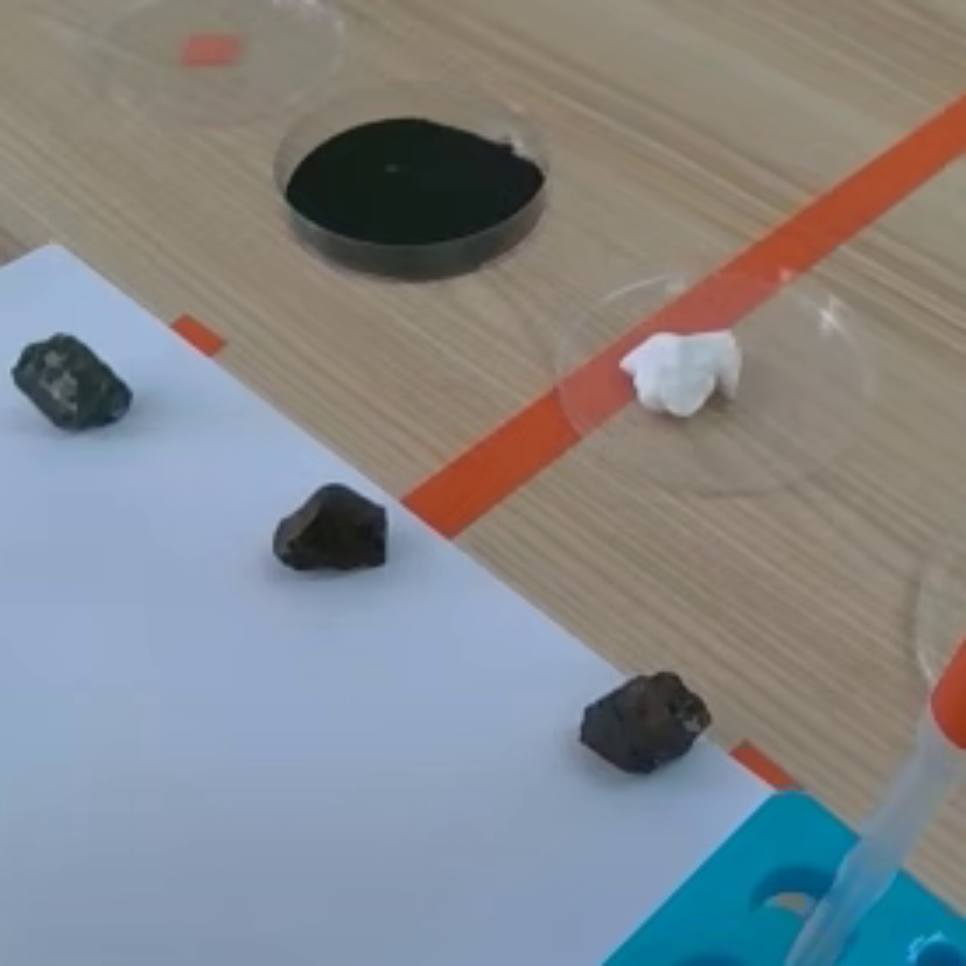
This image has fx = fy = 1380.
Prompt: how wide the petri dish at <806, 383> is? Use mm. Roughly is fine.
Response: 94 mm

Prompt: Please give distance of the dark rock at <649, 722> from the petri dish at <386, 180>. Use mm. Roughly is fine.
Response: 236 mm

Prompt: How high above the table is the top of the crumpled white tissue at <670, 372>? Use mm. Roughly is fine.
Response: 15 mm

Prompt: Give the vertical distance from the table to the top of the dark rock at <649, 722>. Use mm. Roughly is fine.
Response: 20 mm

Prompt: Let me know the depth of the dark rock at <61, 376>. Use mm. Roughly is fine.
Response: 372 mm

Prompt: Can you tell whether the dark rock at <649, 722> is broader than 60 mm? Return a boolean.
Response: false

